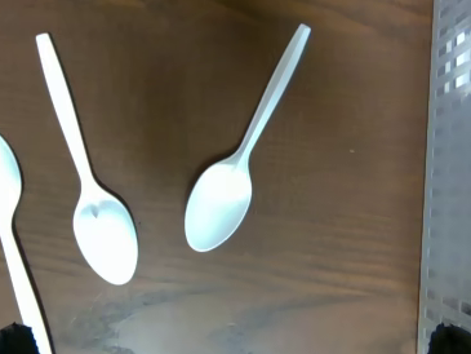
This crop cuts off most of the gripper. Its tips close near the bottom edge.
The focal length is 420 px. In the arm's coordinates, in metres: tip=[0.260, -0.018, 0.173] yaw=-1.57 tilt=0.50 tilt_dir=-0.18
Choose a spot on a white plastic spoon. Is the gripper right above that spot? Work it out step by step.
White plastic spoon: pixel (103, 224)
Going straight down, the gripper lands at: (198, 259)
Error right in the picture ≈ -0.063 m
Error up in the picture ≈ 0.023 m
Picture right, in the arm's axes = (cos(yaw), sin(yaw)) = (cos(-1.57), sin(-1.57)) = (0.001, -1.000)
Picture up, in the arm's axes = (-sin(yaw), cos(yaw)) = (1.000, 0.001)
Move = error right · picture right + error up · picture up = -0.063 · (0.001, -1.000) + 0.023 · (1.000, 0.001) = (0.023, 0.063) m
Goal = tip + move = (0.260, -0.018) + (0.023, 0.063) = (0.283, 0.045) m
Distance to move = √(0.023² + 0.063²) = 0.067 m
Lined up (within 0.02 m)? 0.067 ≥ 0.02, so no
